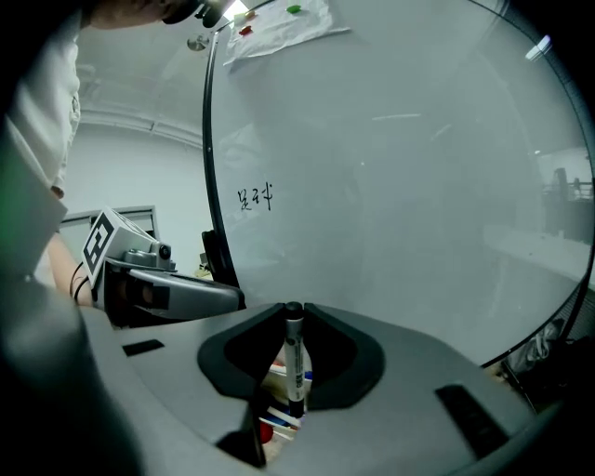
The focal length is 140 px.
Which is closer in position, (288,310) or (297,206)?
(288,310)

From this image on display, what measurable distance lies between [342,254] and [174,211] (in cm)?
237.8

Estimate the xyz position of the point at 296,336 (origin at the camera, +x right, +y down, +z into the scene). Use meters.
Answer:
(-0.001, 0.080, 0.098)

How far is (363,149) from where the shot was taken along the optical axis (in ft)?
0.356

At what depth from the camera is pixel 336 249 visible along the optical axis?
13.3 centimetres

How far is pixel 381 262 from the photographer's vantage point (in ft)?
0.393

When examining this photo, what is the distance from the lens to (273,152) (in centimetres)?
13.6

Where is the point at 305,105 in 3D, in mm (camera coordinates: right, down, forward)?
(9, -137, 116)

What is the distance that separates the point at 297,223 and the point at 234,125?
0.155 meters

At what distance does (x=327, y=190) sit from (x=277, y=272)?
105mm

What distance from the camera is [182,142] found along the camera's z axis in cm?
167.9

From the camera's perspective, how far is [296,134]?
0.412ft

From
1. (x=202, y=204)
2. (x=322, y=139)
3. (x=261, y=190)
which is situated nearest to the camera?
(x=322, y=139)

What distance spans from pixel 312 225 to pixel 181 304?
0.139 m

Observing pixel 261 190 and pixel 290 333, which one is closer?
pixel 290 333

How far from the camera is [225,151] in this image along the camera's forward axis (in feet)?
0.516

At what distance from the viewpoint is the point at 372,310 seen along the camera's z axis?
0.129m

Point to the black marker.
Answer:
[295, 365]
